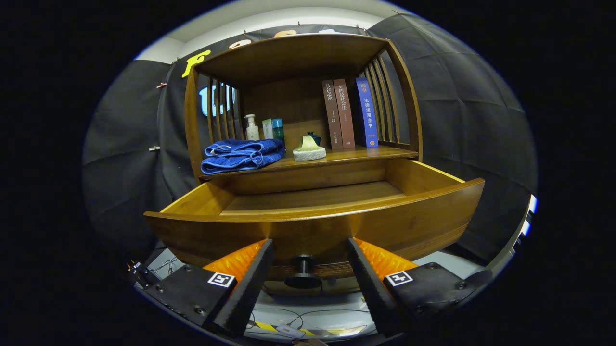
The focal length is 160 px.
farther object (the spot at x=204, y=146 | the spot at x=322, y=90): the spot at x=204, y=146
depth at the spot at x=182, y=136: 851 millimetres
Distance (the spot at x=322, y=90, the spot at x=413, y=117): 433 millimetres
more remote of the spot at x=267, y=226 and the spot at x=368, y=74: the spot at x=368, y=74
the spot at x=413, y=117 depth value: 269 millimetres
3D distance between the spot at x=267, y=226 and the spot at x=298, y=166: 197 millimetres
line length the spot at x=204, y=146 to the spot at x=368, y=74: 1089 millimetres
